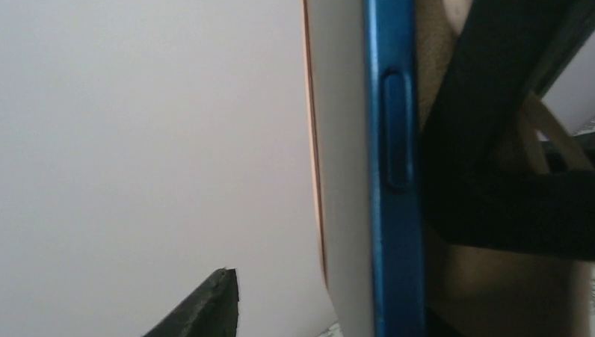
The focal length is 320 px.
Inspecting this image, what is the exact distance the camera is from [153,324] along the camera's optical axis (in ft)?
1.330

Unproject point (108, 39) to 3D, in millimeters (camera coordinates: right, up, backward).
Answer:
(-168, 114, -282)

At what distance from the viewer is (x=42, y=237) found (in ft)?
1.129

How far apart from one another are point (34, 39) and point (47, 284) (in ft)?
0.888

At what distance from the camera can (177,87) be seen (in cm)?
30.5

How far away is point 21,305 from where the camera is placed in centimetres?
37.3

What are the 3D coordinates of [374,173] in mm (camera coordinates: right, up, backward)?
(12, -1, -51)

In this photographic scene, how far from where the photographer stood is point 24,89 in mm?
286

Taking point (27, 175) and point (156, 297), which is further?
point (156, 297)

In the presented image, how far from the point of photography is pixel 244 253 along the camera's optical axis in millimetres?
381

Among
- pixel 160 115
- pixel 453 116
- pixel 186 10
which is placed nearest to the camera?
pixel 453 116

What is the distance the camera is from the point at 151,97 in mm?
305

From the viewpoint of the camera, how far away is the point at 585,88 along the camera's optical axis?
354 mm

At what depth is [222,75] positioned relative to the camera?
0.305m

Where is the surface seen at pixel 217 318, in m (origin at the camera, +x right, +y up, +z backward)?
(-0.019, -0.036, -0.077)

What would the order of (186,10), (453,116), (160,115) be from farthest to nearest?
(160,115), (186,10), (453,116)

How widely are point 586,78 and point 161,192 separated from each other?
471 millimetres

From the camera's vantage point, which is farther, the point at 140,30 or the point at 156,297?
the point at 156,297

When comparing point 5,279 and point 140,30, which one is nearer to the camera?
point 140,30

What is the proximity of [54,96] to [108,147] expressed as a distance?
0.207ft

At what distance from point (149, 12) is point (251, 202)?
20.6 cm

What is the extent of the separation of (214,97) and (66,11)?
14.0cm

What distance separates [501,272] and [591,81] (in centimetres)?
41.0
